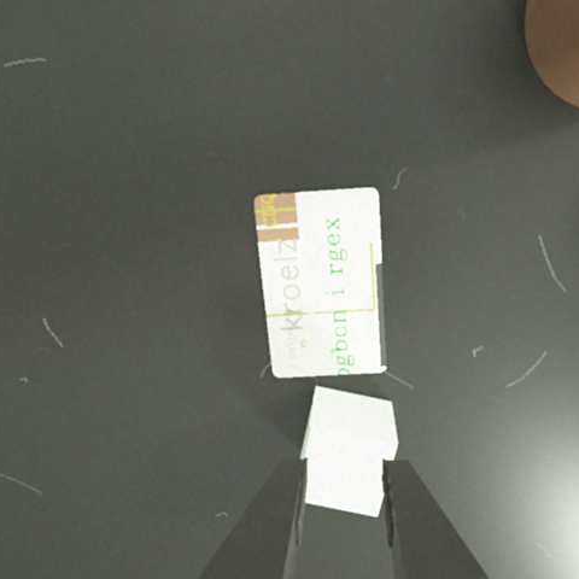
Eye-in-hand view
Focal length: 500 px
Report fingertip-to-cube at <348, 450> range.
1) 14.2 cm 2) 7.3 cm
2) 7.3 cm
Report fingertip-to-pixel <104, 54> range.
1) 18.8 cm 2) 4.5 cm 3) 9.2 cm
1) 18.8 cm
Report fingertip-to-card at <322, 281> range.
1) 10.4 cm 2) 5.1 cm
1) 10.4 cm
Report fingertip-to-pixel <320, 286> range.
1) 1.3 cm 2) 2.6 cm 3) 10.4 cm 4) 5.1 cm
3) 10.4 cm
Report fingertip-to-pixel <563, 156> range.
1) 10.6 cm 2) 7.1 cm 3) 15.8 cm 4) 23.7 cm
3) 15.8 cm
